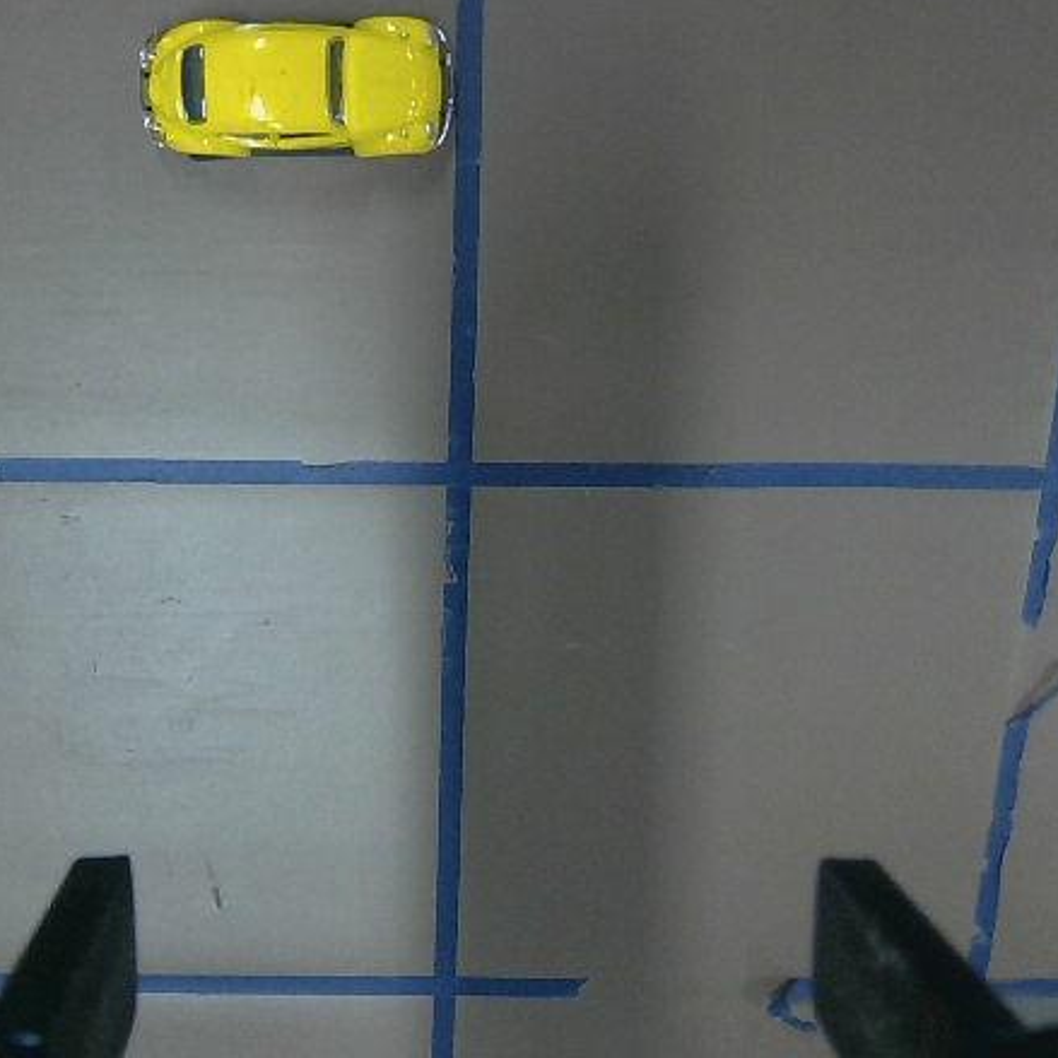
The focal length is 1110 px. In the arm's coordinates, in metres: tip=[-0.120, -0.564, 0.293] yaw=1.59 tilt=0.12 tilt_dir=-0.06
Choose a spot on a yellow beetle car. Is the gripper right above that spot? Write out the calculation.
Yellow beetle car: at (232, 87)
Spot straight below the gripper: (418, 459)
Error right in the picture ≈ -0.065 m
Error up in the picture ≈ 0.140 m
Picture right, in the arm's axes = (cos(yaw), sin(yaw)) = (cos(1.59), sin(1.59)) = (-0.019, 1.000)
Picture up, in the arm's axes = (-sin(yaw), cos(yaw)) = (-1.000, -0.019)
Move = error right × picture right + error up × picture up = -0.065 × (-0.019, 1.000) + 0.140 × (-1.000, -0.019) = (-0.139, -0.068) m
Goal = tip + move = (-0.120, -0.564) + (-0.139, -0.068) = (-0.259, -0.632) m
Distance to move = √((-0.139)² + (-0.068)²) = 0.155 m
Lined up (within 0.02 m)? 0.155 ≥ 0.02, so no
